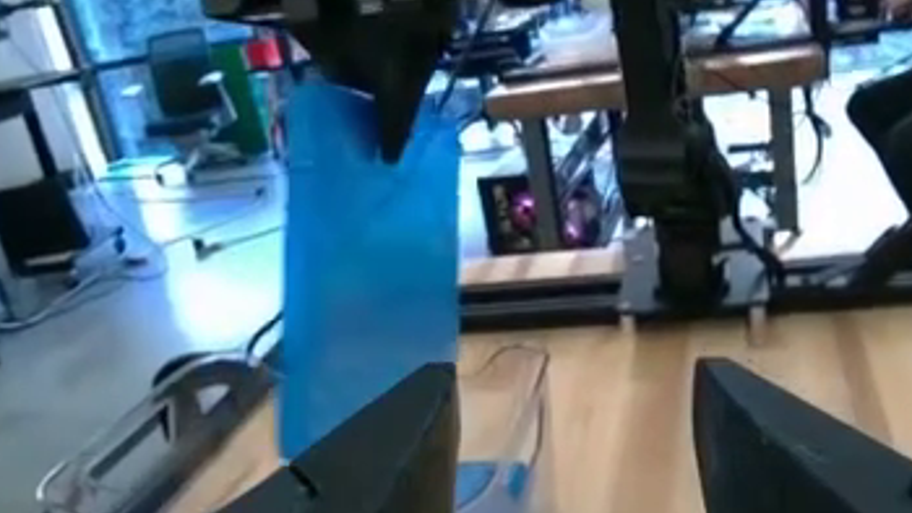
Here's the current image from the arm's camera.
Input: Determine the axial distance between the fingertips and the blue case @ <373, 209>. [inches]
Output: 12.3 inches.
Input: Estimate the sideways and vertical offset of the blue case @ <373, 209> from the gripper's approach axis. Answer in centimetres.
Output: 7.7 centimetres to the left, 6.8 centimetres down.
